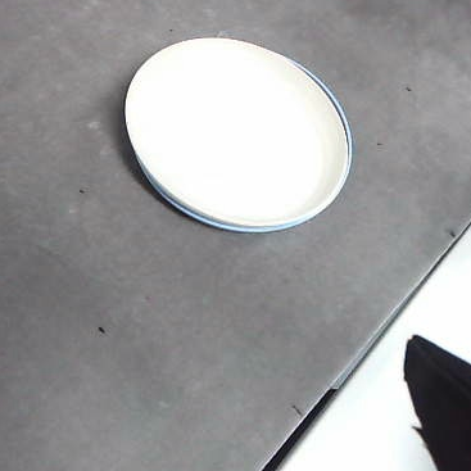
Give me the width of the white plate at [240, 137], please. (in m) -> 0.202 meters
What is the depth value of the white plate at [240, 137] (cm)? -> 53.2 centimeters
